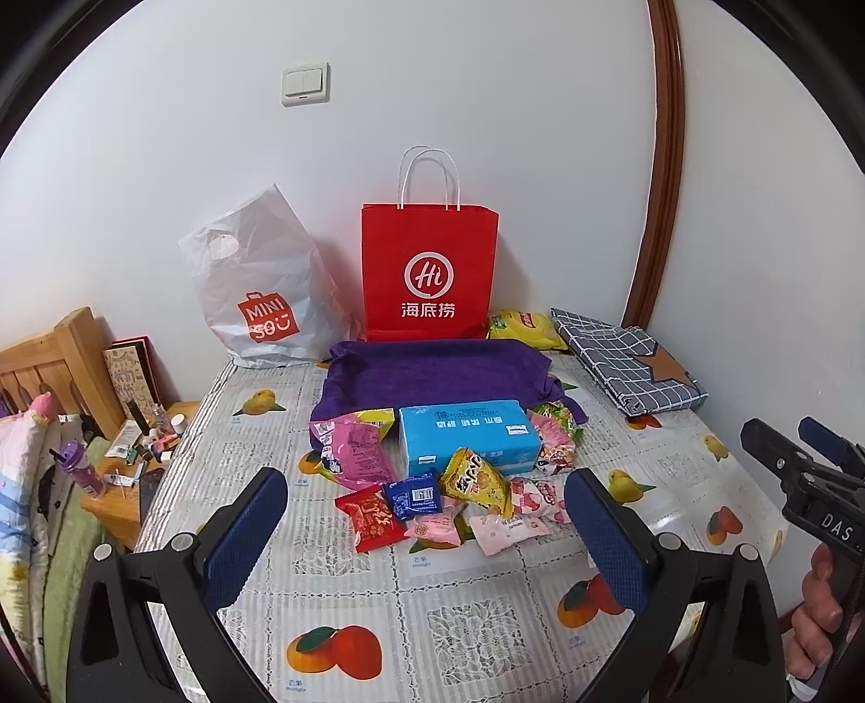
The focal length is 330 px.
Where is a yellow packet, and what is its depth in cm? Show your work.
Pixel: (479, 482)
Endpoints: (474, 502), (490, 463)
Size in pixels = sqrt((490 - 474)**2 + (502 - 463)**2) = 42 px
Real size ~ 4.4 cm
Distance = focal length * real size / size in pixels = 330 * 4.4 / 42 = 34.6 cm
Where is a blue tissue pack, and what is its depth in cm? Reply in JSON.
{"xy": [468, 441], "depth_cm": 35.6}
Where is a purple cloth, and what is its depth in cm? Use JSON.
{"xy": [433, 373], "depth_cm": 56.7}
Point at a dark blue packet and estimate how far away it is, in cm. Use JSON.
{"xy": [414, 498], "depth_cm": 32.6}
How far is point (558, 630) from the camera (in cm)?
21.8
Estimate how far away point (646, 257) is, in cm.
66.3
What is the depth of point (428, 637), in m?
0.22
